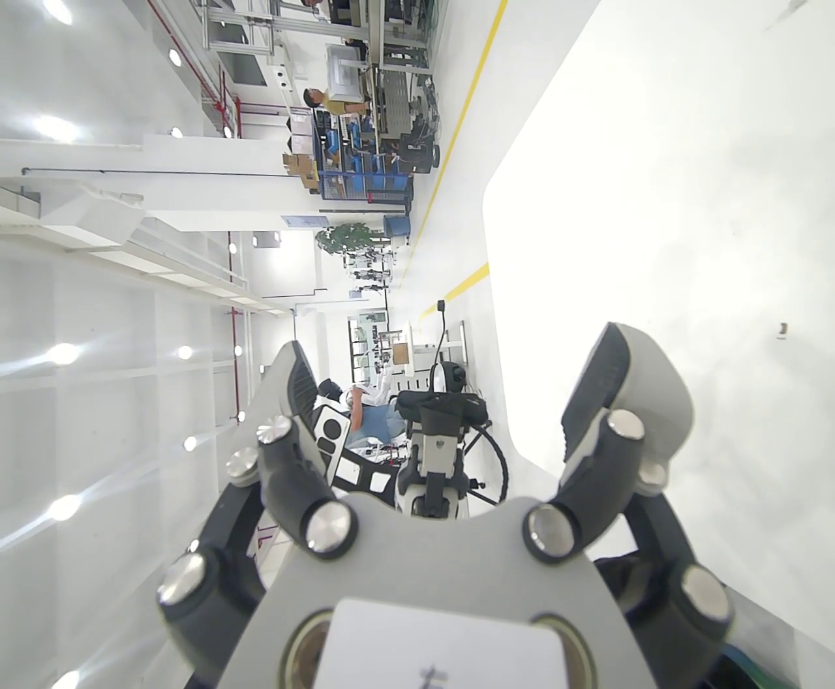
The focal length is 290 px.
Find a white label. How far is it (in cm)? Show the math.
Position in the image: (378, 644)
Edge pixels: (325, 643), (561, 643)
Span in the image = 561 - 325 = 236 px
True span ≈ 3.4 cm
Distance = focal length × true span / span in the image = 290 × 3.4 / 236 = 4.2 cm
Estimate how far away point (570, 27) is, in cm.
128.4
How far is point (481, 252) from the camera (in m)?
2.408
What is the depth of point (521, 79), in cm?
168.7
